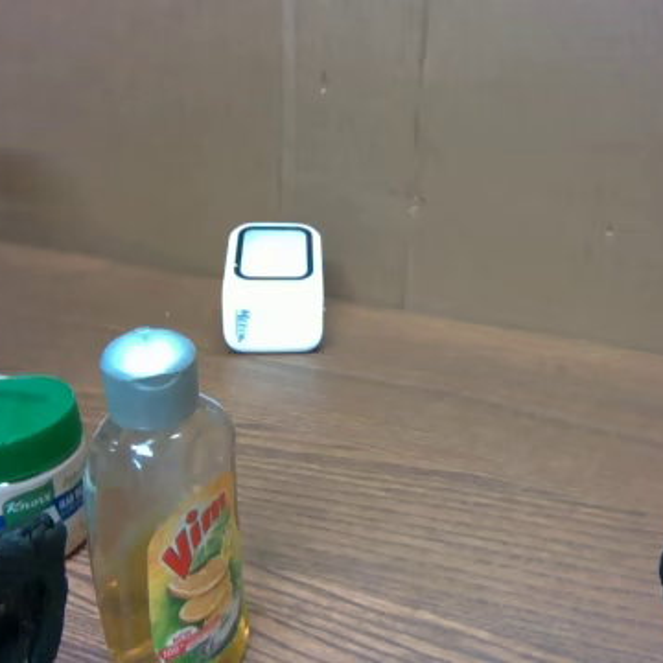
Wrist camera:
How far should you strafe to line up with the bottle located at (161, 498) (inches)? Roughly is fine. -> left: 3 inches
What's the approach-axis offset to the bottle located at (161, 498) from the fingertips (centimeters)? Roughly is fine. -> 10 centimeters
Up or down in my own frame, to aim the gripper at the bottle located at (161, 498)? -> down
